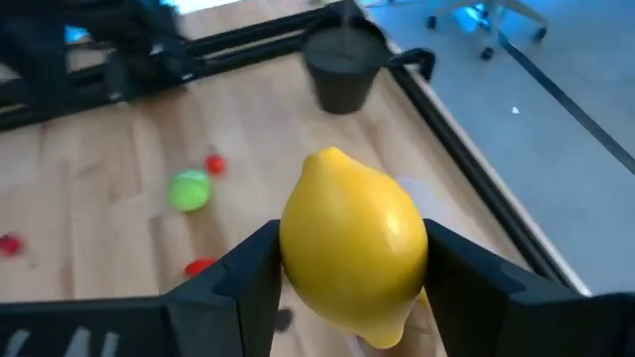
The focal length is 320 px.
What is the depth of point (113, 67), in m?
0.45
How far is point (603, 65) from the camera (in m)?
1.74
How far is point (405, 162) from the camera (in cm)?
44.0
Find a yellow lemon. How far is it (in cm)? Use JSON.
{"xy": [353, 238], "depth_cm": 8.3}
